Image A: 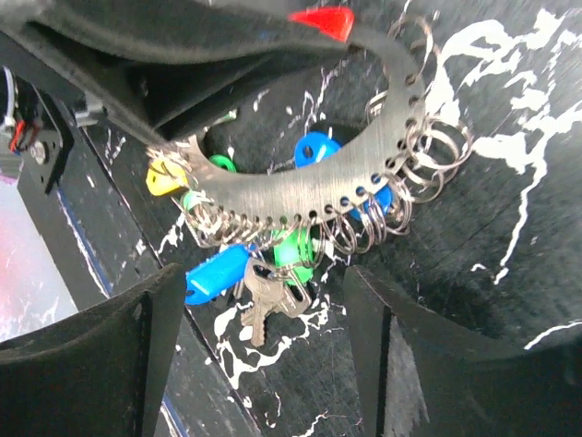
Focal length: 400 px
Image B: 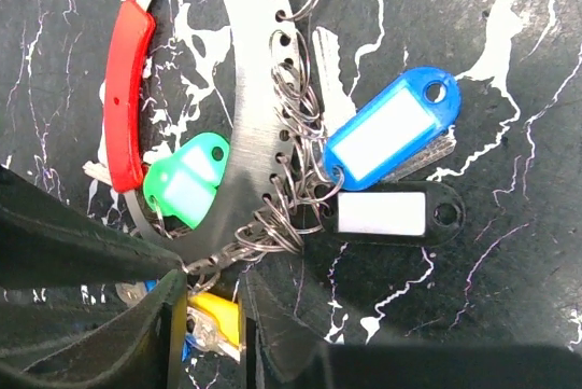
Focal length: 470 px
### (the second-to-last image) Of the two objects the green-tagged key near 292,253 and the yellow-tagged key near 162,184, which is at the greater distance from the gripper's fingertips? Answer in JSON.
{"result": "yellow-tagged key"}

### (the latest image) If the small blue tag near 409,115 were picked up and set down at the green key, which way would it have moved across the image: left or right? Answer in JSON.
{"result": "left"}

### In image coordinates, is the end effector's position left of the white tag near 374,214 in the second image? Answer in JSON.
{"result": true}

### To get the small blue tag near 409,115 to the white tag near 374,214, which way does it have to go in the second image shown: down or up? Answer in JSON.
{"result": "down"}

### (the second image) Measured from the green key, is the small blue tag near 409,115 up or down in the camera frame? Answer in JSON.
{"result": "up"}

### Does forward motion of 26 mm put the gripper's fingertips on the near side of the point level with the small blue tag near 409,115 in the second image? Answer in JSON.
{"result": true}

